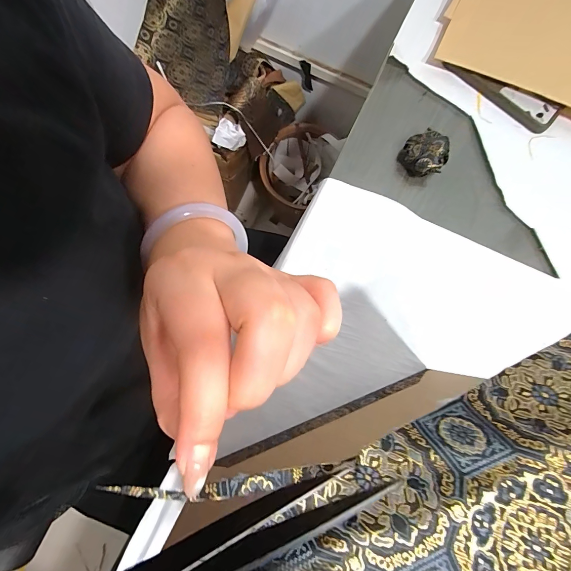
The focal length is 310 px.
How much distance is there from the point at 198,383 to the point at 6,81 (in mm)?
171

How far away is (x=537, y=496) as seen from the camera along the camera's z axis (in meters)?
0.13

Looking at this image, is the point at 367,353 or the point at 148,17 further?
the point at 148,17

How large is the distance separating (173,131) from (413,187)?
0.29 m

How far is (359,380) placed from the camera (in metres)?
0.34

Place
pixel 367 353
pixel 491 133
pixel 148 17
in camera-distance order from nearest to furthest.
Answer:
pixel 367 353 < pixel 491 133 < pixel 148 17

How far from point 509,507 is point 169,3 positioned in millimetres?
1028

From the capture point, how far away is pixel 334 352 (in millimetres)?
335

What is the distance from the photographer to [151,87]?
280 mm

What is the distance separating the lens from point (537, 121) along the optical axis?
15.37 inches

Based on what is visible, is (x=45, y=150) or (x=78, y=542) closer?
(x=45, y=150)

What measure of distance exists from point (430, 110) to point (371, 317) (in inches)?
11.16

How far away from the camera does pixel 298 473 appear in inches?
5.03

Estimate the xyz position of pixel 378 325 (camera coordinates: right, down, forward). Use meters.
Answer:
(0.103, 0.044, 0.343)

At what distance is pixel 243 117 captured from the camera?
72.5 centimetres

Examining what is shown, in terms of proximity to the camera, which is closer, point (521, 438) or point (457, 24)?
point (521, 438)

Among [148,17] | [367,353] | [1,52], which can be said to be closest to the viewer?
[1,52]

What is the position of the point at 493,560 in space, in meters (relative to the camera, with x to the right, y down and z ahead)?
(0.083, 0.110, 0.124)

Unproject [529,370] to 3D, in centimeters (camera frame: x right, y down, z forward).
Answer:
(12.1, 4.2, 15.5)

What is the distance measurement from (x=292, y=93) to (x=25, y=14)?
2.623 ft

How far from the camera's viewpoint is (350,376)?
0.33 metres

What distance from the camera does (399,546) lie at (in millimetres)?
124

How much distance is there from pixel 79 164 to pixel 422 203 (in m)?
0.35
